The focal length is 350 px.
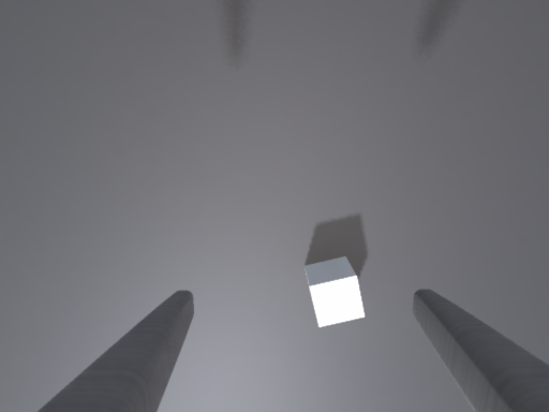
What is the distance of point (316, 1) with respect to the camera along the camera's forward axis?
0.609 feet

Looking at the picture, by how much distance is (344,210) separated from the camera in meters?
0.22

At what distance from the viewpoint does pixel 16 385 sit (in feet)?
0.80

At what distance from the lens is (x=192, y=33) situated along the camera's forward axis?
18.8cm

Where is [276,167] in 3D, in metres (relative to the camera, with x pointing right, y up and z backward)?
(0.001, 0.023, -0.209)

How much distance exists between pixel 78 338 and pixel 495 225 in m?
0.28

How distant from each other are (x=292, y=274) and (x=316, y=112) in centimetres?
10.3

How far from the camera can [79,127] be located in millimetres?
199

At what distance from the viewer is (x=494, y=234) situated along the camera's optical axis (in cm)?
22.5

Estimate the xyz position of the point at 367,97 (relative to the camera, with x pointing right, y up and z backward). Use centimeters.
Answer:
(5.3, 6.2, -19.9)

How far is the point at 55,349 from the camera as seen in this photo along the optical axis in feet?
0.78

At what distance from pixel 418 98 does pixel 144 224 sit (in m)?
0.18

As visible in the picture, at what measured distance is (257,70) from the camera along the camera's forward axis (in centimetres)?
19.4

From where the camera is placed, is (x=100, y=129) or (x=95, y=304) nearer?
(x=100, y=129)

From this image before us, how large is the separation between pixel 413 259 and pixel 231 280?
12.0 centimetres

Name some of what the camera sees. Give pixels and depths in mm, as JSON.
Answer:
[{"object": "block", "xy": [335, 291], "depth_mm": 201}]

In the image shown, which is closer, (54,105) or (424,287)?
(54,105)
